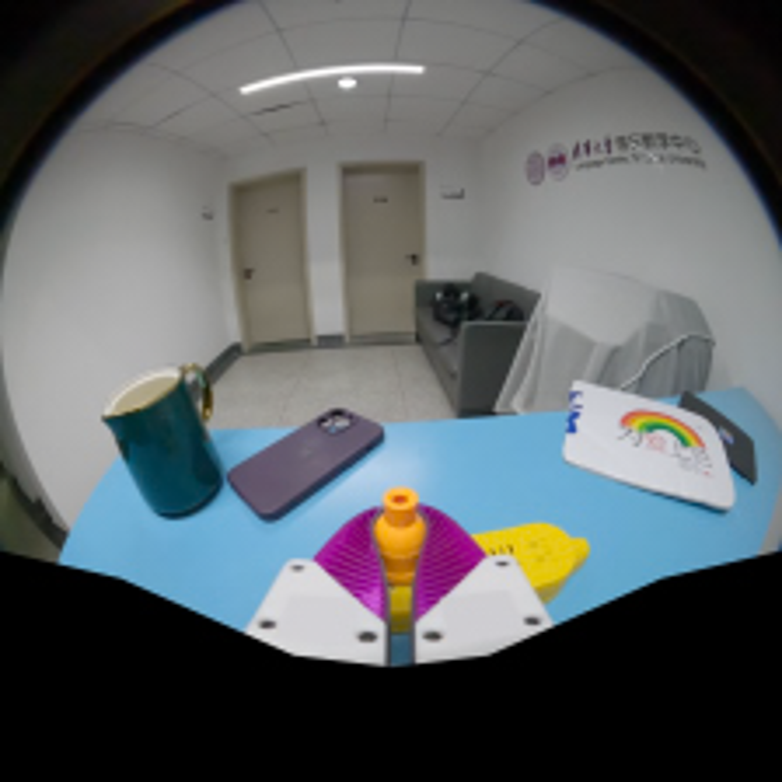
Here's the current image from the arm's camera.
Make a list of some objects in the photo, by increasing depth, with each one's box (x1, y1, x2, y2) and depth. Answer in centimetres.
- yellow lemon-shaped grater: [471, 524, 590, 600]; 15.9 cm
- dark green mug: [101, 363, 223, 517]; 19.4 cm
- purple smartphone: [227, 408, 384, 520]; 26.1 cm
- white cloth cover: [496, 269, 712, 415]; 64.5 cm
- gray sofa: [415, 272, 541, 419]; 163.3 cm
- black bag: [485, 300, 524, 321]; 204.2 cm
- black bag: [433, 283, 482, 346]; 246.5 cm
- beige door: [342, 164, 422, 335]; 298.6 cm
- beige door: [234, 175, 311, 346]; 313.3 cm

